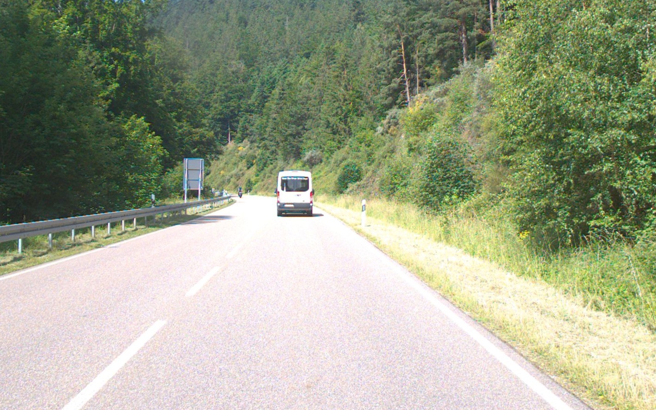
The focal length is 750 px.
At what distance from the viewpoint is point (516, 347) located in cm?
748

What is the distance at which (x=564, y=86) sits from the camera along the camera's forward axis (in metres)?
13.6

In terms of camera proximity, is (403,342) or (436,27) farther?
(436,27)

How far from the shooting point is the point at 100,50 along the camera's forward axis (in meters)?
69.0

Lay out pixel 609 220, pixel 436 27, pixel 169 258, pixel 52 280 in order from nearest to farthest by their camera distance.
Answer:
pixel 52 280 < pixel 609 220 < pixel 169 258 < pixel 436 27

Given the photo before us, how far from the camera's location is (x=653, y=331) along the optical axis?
856 centimetres

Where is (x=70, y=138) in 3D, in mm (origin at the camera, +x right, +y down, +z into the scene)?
(-9392, -2301, 27107)

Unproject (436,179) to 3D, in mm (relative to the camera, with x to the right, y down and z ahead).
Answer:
(4494, -1015, 31143)

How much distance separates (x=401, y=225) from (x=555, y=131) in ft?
51.2

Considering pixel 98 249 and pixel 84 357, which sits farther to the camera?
pixel 98 249

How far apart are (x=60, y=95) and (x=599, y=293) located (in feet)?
71.4

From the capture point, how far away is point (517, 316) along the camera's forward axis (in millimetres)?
8865

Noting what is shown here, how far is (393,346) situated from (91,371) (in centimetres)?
288

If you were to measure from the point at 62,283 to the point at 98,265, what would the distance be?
2878 millimetres

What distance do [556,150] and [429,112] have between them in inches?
1852

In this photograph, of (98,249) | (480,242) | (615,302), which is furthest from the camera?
(98,249)

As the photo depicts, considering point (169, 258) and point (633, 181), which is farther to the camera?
point (169, 258)

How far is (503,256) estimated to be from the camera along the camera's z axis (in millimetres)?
15621

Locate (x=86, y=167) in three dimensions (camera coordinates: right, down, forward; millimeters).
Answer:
(-9190, -1373, 28319)

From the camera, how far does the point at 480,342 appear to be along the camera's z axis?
7.70 meters

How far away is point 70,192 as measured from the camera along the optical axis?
93.0 ft

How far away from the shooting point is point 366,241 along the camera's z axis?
874 inches

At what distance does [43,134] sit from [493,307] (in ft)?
68.0
